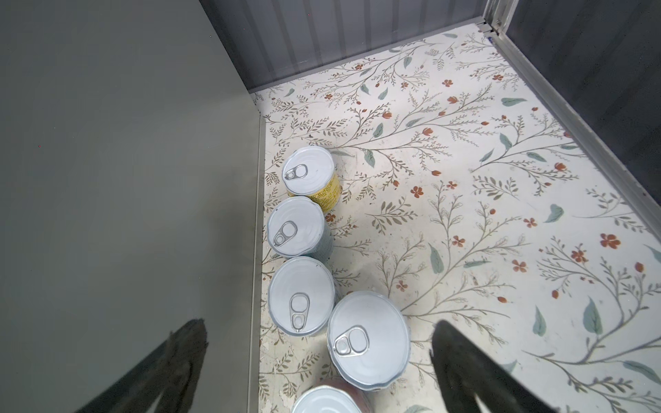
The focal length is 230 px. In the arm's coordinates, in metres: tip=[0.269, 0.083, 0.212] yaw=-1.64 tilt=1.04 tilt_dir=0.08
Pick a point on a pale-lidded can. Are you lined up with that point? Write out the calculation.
Pale-lidded can: pixel (311, 179)
Spot straight below the gripper: (354, 344)
Offset right in the image ≈ -0.041 m
Offset up in the image ≈ 0.180 m
Image right, in the arm's axes = (cos(yaw), sin(yaw)) = (cos(-1.64), sin(-1.64)) = (-0.069, -0.998)
Image up, in the arm's axes = (-sin(yaw), cos(yaw)) = (0.998, -0.069)
Move = offset right × image right + offset up × image up = -0.041 × (-0.069, -0.998) + 0.180 × (0.998, -0.069) = (0.182, 0.028) m
Target = tip + move = (0.269, 0.083) + (0.182, 0.028) = (0.451, 0.111) m
Distance to move = √(0.182² + 0.028²) = 0.184 m
Lined up (within 0.02 m)? 0.184 ≥ 0.02, so no
